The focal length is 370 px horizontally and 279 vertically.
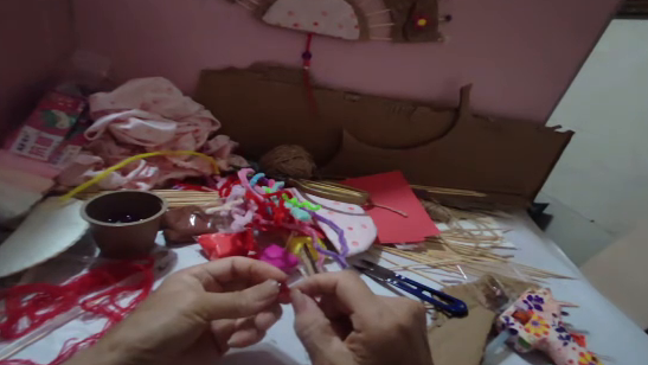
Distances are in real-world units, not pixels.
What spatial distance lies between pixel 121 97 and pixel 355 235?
0.373m

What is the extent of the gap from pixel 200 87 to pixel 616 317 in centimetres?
65.4

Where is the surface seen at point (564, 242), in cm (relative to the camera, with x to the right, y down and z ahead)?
(102.8, 33.2, 165.5)

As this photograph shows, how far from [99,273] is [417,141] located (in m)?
0.488

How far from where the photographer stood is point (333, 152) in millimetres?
605

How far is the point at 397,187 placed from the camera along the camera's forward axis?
55.4cm

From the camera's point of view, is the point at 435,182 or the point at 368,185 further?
the point at 435,182

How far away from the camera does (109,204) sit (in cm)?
38.8

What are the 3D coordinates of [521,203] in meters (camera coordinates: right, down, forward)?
(0.357, 0.047, 0.689)

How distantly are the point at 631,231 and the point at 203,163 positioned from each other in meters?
1.564

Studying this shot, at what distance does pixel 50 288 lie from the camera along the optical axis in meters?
0.322

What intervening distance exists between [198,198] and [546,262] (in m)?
0.467

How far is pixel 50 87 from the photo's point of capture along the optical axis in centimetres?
46.2

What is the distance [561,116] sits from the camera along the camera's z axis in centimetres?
155.8

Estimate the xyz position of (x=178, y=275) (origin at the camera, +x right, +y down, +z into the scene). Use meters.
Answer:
(-0.102, 0.086, 0.267)

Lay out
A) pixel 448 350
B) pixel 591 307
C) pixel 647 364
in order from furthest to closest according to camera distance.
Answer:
pixel 591 307, pixel 647 364, pixel 448 350

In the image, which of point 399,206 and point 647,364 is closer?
point 647,364

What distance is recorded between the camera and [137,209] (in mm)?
394

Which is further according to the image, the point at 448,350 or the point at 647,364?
the point at 647,364

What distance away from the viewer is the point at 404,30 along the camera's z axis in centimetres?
52.3

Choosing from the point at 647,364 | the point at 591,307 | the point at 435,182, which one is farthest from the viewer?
the point at 435,182

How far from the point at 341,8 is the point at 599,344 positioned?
584 millimetres

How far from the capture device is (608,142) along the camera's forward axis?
4.663 ft
